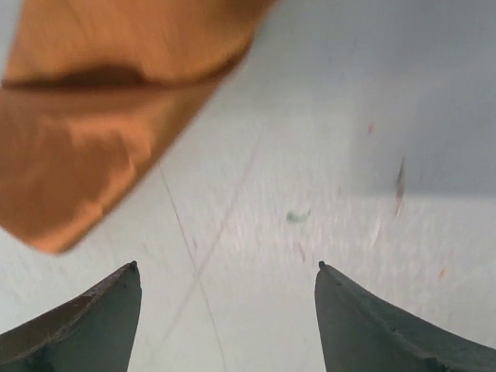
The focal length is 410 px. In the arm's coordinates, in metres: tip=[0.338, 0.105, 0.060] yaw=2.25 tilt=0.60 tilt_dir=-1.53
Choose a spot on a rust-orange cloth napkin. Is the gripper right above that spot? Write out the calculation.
Rust-orange cloth napkin: at (120, 62)
Spot straight below the gripper: (280, 211)
Offset right in the image ≈ -0.066 m
Offset up in the image ≈ 0.062 m
Image right, in the arm's axes = (cos(yaw), sin(yaw)) = (cos(2.25), sin(2.25)) = (-0.628, 0.778)
Image up, in the arm's axes = (-sin(yaw), cos(yaw)) = (-0.778, -0.628)
Move = offset right × image right + offset up × image up = -0.066 × (-0.628, 0.778) + 0.062 × (-0.778, -0.628) = (-0.007, -0.090) m
New position = tip + move = (0.338, 0.105) + (-0.007, -0.090) = (0.331, 0.015) m
Length of the move = √((-0.007)² + (-0.090)²) = 0.090 m
Lined up (within 0.02 m)? 0.090 ≥ 0.02, so no
